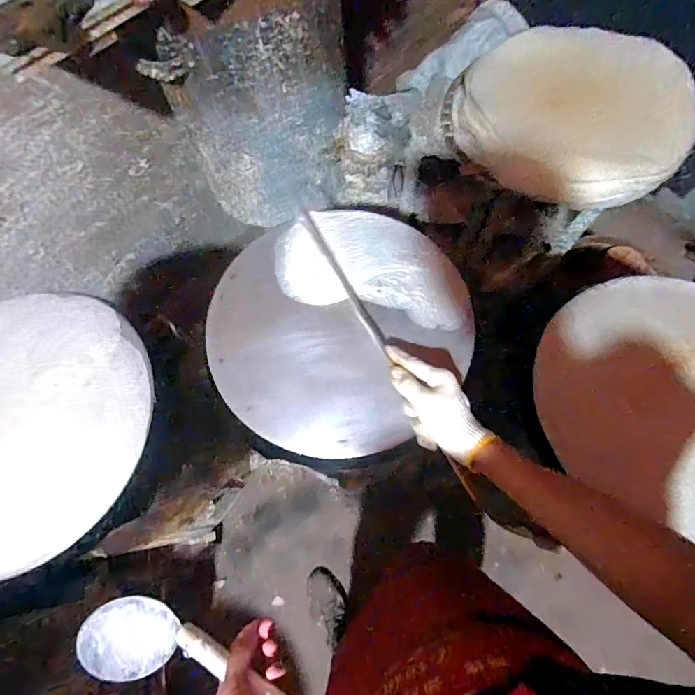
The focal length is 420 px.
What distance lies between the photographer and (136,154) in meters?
1.02

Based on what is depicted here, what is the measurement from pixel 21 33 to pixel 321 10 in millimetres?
437

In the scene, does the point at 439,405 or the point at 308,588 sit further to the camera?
the point at 308,588

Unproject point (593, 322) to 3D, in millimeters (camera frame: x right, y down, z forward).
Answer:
(357, -36, 611)

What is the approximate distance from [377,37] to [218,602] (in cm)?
183.3

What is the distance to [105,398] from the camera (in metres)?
0.56

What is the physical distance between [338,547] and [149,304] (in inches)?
36.15

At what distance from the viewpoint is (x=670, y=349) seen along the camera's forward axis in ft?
1.88

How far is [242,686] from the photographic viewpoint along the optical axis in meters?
0.36

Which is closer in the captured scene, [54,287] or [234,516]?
[54,287]

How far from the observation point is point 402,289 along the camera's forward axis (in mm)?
601

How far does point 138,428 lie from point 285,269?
0.29 metres

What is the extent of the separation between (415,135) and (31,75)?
0.72 meters

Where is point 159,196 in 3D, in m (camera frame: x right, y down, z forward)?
(-0.506, -0.408, 1.134)

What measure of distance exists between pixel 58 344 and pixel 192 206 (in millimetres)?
767

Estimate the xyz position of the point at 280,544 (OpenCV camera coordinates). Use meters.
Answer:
(-0.193, 0.564, 1.204)

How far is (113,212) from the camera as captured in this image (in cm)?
106.1

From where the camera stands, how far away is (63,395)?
1.826 feet

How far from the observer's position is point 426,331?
57.6 cm

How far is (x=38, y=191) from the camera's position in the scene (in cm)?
90.4

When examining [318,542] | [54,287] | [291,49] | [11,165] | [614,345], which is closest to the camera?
[614,345]

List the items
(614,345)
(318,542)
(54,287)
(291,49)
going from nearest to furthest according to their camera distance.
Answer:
(614,345), (291,49), (54,287), (318,542)

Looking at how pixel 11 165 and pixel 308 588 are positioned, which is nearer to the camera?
pixel 11 165
